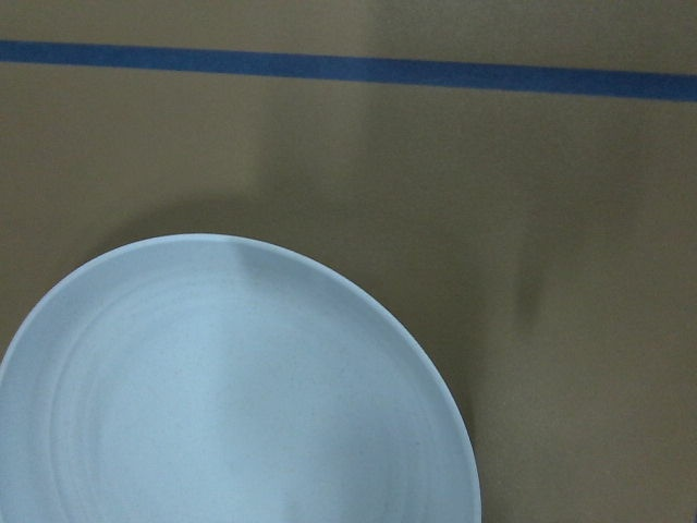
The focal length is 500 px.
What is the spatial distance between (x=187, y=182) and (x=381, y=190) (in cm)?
9.1

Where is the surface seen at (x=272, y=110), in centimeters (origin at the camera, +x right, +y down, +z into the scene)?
(-3.4, -6.7, 22.5)

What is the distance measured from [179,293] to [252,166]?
0.222 feet

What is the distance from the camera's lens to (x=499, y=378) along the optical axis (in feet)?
0.730

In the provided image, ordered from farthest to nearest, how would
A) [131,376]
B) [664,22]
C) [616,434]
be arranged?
[131,376] → [616,434] → [664,22]

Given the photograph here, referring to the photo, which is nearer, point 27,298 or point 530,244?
point 530,244

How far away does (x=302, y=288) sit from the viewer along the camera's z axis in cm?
21.6

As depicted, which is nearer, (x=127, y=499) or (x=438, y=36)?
(x=438, y=36)

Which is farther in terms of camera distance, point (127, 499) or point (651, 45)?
point (127, 499)

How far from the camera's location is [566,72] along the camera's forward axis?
0.667ft

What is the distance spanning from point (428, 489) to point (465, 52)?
0.186m

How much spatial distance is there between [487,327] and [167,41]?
0.193m

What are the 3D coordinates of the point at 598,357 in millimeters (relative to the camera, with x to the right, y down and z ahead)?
(106, 42, 214)

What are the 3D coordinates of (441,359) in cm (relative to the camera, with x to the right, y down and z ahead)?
(4.1, 4.5, 22.6)

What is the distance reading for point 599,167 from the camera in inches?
8.09

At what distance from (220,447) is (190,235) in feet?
0.349

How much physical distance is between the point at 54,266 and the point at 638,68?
280 millimetres

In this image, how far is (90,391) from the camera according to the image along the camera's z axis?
24.7 centimetres

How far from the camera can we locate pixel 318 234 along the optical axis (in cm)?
22.9

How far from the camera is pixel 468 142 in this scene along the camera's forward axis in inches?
8.38

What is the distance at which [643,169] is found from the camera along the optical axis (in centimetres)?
20.3

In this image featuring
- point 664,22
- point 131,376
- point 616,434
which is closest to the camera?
point 664,22

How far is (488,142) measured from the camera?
21.2 centimetres
